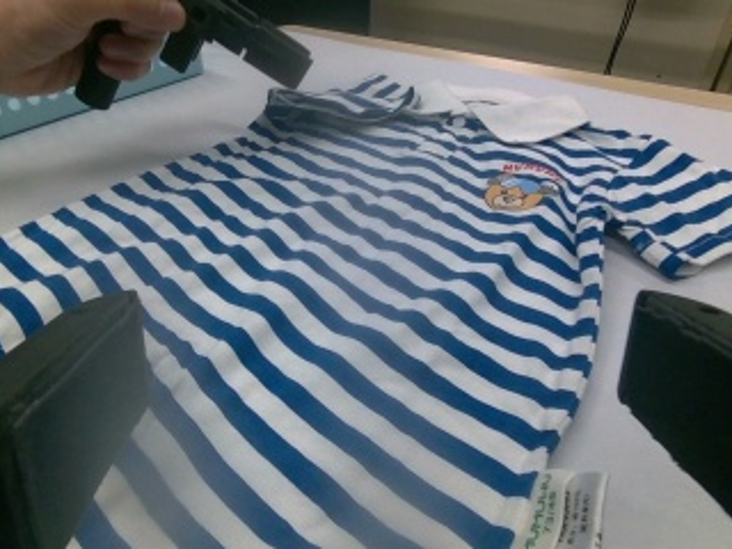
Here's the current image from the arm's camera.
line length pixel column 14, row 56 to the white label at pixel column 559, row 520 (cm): 34.3
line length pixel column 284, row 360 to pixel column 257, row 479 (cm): 4.9
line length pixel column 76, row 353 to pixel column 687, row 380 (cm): 9.2
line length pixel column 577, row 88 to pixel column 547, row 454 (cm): 35.6
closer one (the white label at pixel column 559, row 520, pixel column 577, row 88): white label at pixel column 559, row 520
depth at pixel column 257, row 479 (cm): 15.5
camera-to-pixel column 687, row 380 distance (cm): 8.1
